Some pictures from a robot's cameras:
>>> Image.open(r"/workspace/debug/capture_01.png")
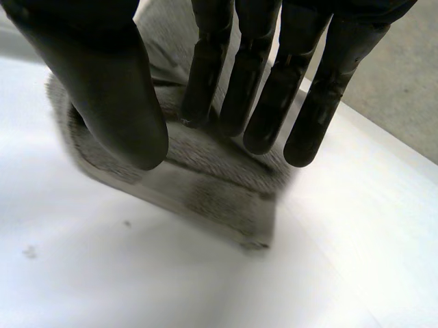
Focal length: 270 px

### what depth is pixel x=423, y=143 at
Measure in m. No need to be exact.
Roughly 0.61 m.

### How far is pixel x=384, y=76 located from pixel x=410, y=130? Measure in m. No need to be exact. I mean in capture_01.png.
Roughly 0.16 m.

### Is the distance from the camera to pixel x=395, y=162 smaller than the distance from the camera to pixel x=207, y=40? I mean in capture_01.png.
no

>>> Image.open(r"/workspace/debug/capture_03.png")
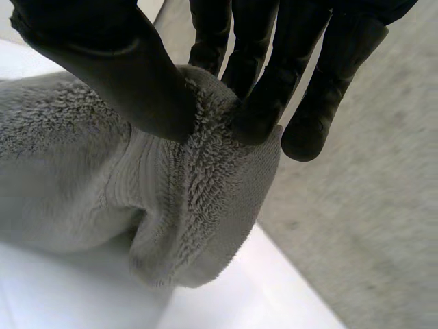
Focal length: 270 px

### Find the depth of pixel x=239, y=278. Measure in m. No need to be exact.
Roughly 0.51 m from the viewpoint.

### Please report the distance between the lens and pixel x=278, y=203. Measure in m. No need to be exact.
0.68 m or so.

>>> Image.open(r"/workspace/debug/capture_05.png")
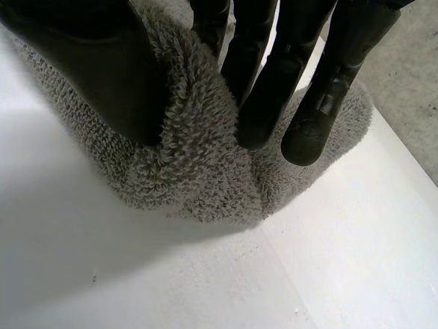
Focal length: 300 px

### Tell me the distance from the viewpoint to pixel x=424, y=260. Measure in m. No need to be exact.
About 0.31 m from the camera.

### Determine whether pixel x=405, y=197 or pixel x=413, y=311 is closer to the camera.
Pixel x=413, y=311 is the nearer one.

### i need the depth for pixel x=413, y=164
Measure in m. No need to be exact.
About 0.55 m from the camera.

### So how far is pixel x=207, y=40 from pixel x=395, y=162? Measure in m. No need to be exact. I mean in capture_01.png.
Roughly 0.45 m in a straight line.

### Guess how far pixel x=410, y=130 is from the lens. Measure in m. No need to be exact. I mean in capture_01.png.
Its depth is about 0.63 m.

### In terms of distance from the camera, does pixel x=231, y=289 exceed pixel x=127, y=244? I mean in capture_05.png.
yes

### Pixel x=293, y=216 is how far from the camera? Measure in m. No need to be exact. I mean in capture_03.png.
Somewhere near 0.66 m.

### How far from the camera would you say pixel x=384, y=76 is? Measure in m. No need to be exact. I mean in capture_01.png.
It's roughly 0.68 m from the lens.

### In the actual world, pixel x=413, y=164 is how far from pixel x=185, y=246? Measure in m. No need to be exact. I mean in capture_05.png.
Best guess: 0.56 m.

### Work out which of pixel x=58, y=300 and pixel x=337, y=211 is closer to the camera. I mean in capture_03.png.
The closer one is pixel x=58, y=300.

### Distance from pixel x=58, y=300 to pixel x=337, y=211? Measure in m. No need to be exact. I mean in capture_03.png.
They're about 0.54 m apart.

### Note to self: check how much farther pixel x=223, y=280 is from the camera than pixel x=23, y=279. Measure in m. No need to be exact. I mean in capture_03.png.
I'd say 0.18 m.

